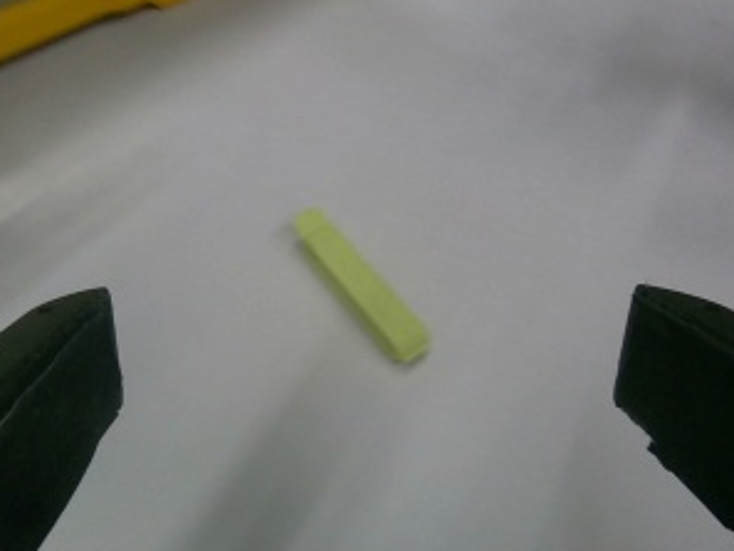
distance from camera to the point at (502, 525)? Round it. Reply in plain English.
=> The camera's distance to the point at (502, 525) comes out to 16 cm.
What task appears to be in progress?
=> Picking up a small object
Estimate the distance between the camera and the point at (544, 184). Round it. Reply in plain English.
=> Relative to the camera, the point at (544, 184) sits at a depth of 25 cm.
Find the distance between the point at (171, 3) and the point at (710, 366). Round it. Reply in plain English.
=> The point at (171, 3) and the point at (710, 366) are 31 cm apart.
From this vantage point, how far off is the point @ (359, 285)? Round it. Reply in plain English.
=> Relative to the camera, the point @ (359, 285) sits at a depth of 19 cm.
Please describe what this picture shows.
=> A thin, yellow-green, stick-like object lies on a white surface between two dark gripper fingers, with part of a yellow object visible in the upper left corner.
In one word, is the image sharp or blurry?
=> Blurry
